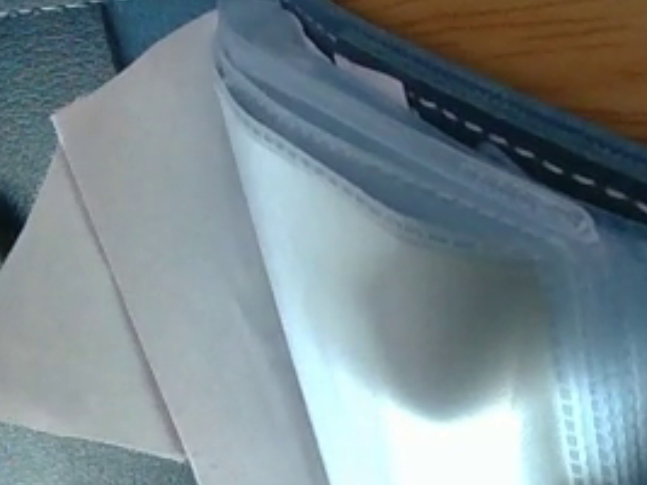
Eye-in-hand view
Prompt: What's the depth of the spot at pixel column 107, row 35 in this frame?
Options: 12 centimeters | 6 centimeters
Response: 12 centimeters

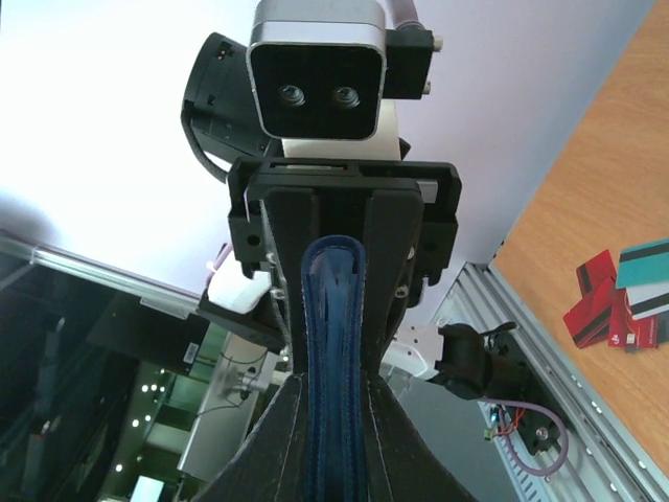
Prompt: What's the depth of the spot at pixel column 42, row 461 in this frame?
Options: 715 centimeters | 222 centimeters | 124 centimeters | 398 centimeters
Response: 398 centimeters

